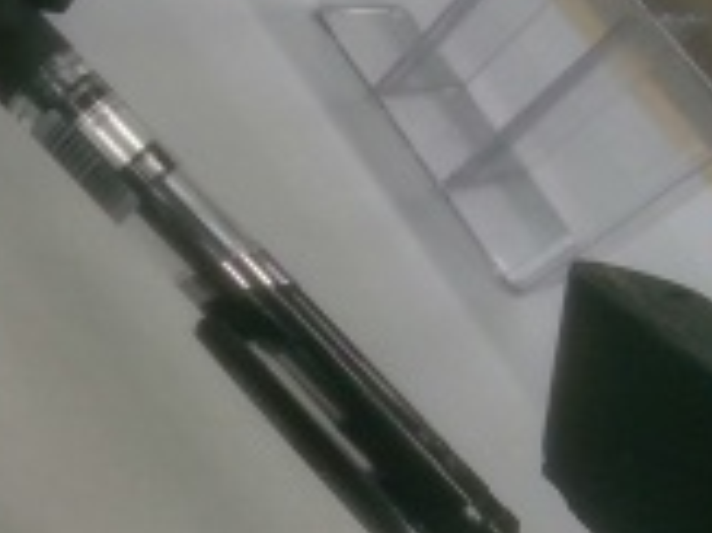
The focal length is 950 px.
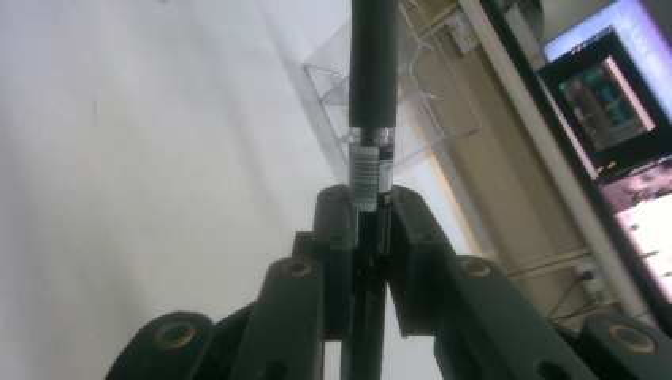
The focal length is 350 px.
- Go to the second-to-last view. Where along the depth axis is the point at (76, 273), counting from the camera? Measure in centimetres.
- 21.4 centimetres
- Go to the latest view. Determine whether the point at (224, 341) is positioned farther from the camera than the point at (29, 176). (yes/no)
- No
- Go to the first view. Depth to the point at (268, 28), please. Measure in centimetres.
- 32.3 centimetres
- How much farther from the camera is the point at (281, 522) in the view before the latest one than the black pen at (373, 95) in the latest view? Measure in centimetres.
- 13.6 centimetres
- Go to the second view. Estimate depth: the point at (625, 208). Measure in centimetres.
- 135.0 centimetres
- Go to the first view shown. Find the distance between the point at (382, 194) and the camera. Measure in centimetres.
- 30.8 centimetres
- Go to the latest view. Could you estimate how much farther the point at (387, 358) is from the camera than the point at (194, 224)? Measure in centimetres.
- 6.4 centimetres
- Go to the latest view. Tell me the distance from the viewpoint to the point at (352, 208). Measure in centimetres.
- 8.4 centimetres
